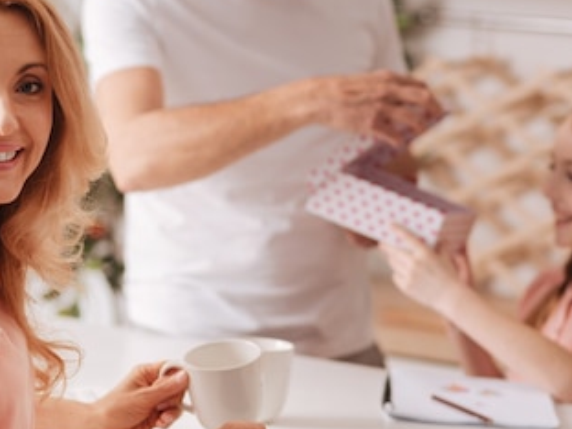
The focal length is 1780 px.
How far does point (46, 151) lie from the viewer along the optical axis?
1683 mm

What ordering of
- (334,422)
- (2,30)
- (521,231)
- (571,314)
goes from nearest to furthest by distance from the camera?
(2,30) < (334,422) < (571,314) < (521,231)

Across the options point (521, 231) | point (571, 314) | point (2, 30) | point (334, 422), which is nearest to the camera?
point (2, 30)

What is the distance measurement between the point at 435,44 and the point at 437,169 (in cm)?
27

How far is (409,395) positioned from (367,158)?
446mm

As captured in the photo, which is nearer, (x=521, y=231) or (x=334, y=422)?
(x=334, y=422)

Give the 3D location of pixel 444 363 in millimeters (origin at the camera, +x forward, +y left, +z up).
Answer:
(3333, -294, -278)

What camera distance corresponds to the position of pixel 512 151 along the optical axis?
371cm

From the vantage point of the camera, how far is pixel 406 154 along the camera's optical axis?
8.63ft

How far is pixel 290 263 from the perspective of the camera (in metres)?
2.50

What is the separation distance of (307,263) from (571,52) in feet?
4.37

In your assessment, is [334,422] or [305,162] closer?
[334,422]

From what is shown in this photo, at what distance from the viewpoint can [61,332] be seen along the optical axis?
92.9 inches

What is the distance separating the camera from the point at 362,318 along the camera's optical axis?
2615mm

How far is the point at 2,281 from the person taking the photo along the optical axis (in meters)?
1.70

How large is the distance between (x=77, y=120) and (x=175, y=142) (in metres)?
0.67

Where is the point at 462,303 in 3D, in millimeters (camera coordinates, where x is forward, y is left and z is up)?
(2209, -218, -109)

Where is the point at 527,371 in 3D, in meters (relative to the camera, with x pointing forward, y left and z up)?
(2.15, -0.29, -0.19)

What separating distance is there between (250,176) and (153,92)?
0.65 feet

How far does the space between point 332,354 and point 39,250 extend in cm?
90

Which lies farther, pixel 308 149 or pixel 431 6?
pixel 431 6

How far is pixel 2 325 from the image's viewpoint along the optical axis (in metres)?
1.67

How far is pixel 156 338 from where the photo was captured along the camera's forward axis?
93.2 inches
